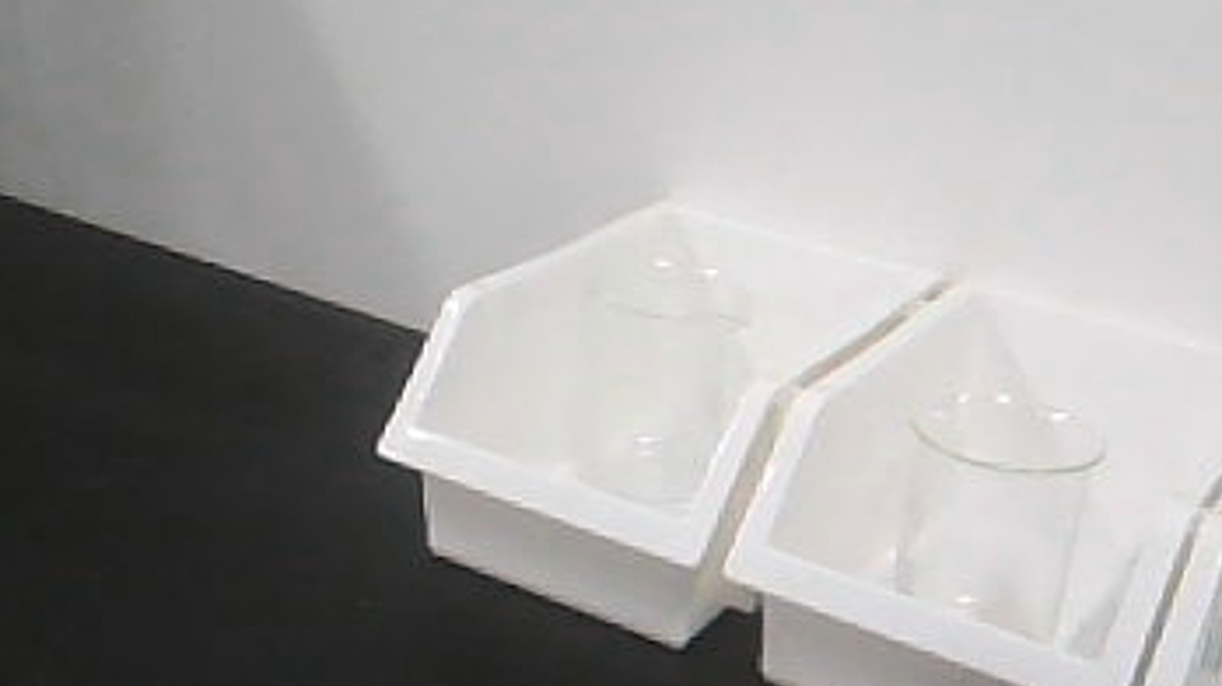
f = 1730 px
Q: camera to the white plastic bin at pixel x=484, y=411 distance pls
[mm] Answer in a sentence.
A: The distance from the camera to the white plastic bin at pixel x=484, y=411 is 744 mm.
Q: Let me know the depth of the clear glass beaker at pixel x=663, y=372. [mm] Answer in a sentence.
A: From the viewpoint of this photo, the clear glass beaker at pixel x=663, y=372 is 830 mm away.
